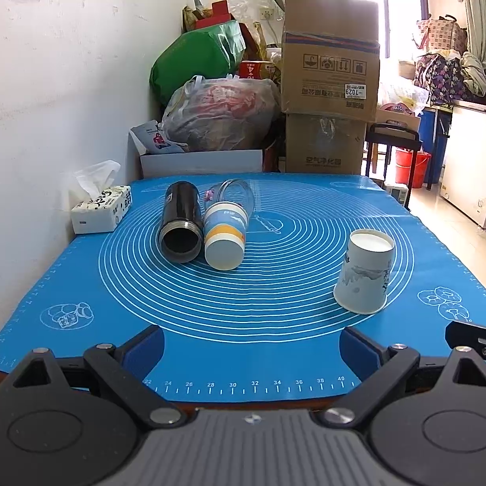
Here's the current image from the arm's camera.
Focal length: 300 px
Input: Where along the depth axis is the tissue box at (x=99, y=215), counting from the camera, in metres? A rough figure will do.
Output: ~0.48 metres
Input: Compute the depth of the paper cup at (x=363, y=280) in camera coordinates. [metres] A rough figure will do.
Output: ~0.30 metres
